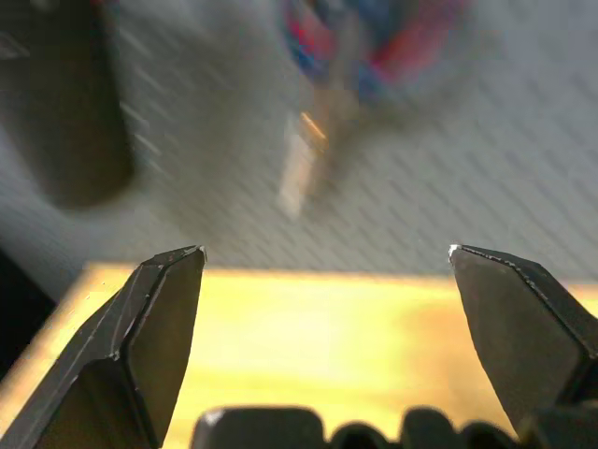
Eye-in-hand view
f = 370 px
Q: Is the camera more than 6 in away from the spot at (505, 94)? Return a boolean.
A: true
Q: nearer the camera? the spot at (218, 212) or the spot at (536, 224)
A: the spot at (536, 224)
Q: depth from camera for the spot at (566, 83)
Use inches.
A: 8.1 in
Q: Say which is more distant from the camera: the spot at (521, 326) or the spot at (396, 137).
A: the spot at (396, 137)
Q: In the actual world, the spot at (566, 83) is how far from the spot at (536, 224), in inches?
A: 4.2 in
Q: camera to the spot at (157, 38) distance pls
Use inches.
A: 9.2 in
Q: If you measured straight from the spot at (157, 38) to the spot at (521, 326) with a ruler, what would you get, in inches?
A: 9.9 in
